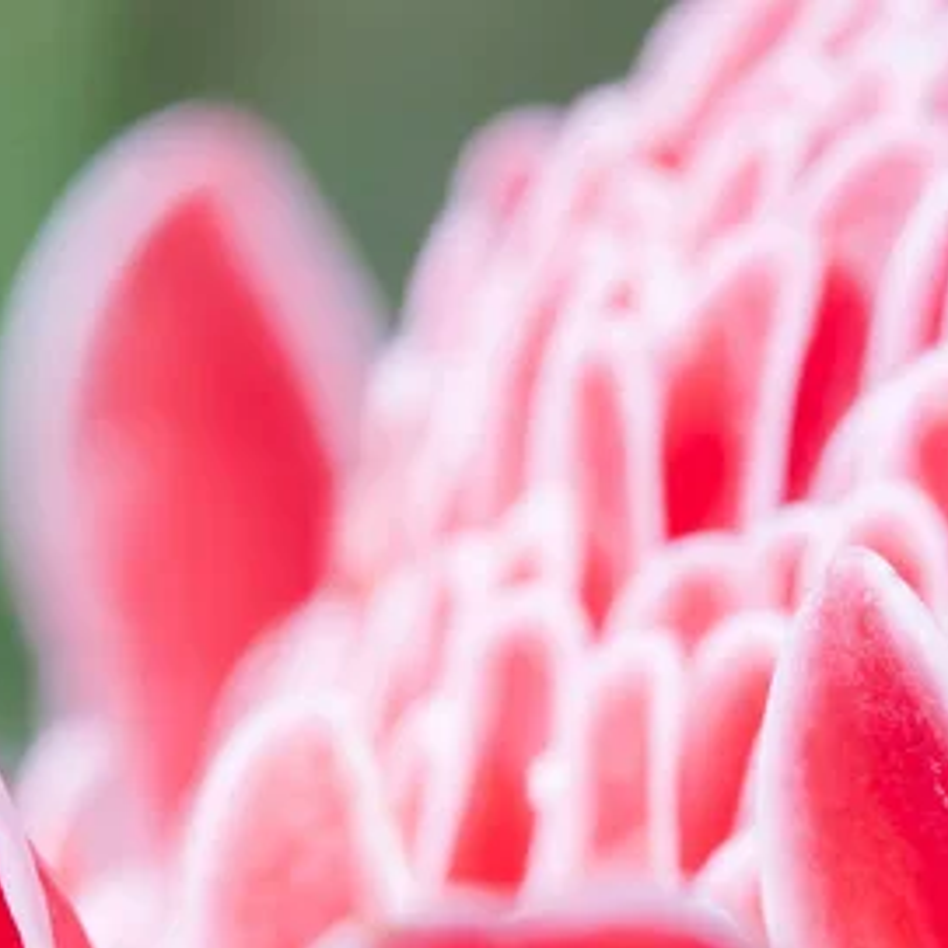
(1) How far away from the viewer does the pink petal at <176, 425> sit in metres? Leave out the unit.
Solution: 0.130
